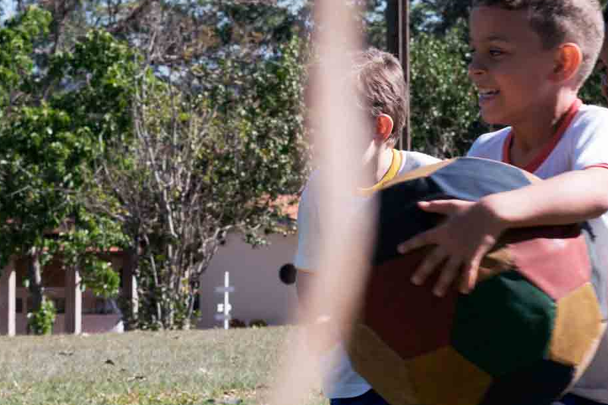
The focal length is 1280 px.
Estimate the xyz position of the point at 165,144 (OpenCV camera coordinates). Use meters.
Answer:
(-2.47, -1.03, 23.03)

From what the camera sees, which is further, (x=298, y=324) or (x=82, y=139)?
(x=82, y=139)

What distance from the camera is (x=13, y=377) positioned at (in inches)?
381

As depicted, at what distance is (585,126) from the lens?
243cm

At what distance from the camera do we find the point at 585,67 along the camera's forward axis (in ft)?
8.06

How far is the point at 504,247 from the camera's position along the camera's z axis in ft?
6.75

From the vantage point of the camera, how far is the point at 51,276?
35.7m

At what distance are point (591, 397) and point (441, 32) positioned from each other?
32832mm

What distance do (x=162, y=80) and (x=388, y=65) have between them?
22699 mm

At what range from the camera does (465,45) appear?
2967 cm

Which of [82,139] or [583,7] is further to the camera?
[82,139]

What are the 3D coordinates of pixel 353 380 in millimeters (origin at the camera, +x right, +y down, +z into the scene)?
(131, 470, 3342)

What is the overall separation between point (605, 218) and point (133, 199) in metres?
21.1

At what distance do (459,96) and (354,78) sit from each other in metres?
24.5

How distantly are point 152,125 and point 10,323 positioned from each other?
836cm

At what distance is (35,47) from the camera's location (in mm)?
29408

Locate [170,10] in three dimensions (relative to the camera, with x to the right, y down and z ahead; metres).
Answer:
(-2.89, -4.15, 28.09)

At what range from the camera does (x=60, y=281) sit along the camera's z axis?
36411mm

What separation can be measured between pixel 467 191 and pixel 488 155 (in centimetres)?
61

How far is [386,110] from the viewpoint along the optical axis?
11.0 ft

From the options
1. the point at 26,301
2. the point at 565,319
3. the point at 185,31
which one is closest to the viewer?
the point at 565,319

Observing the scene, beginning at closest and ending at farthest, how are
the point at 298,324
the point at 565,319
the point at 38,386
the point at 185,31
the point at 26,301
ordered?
the point at 565,319, the point at 298,324, the point at 38,386, the point at 185,31, the point at 26,301

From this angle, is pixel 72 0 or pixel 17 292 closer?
pixel 72 0
